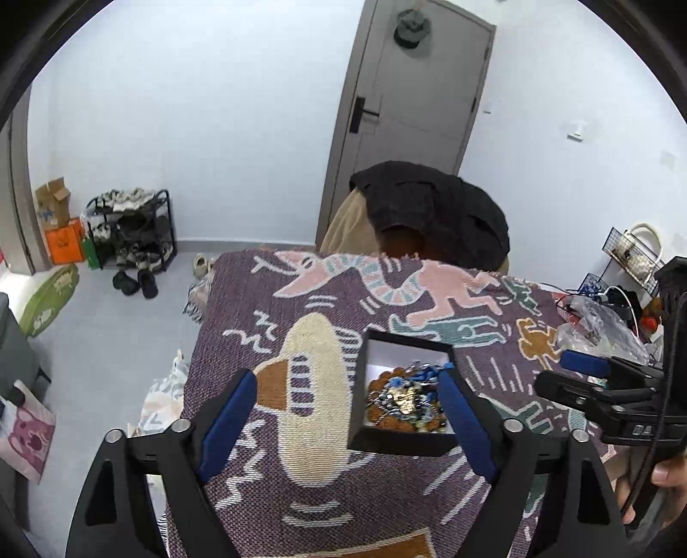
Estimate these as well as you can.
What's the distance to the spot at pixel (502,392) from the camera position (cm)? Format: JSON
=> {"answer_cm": 31.1}
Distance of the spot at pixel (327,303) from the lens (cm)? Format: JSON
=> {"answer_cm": 38.9}
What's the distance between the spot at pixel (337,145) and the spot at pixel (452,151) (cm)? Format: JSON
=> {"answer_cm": 78.8}
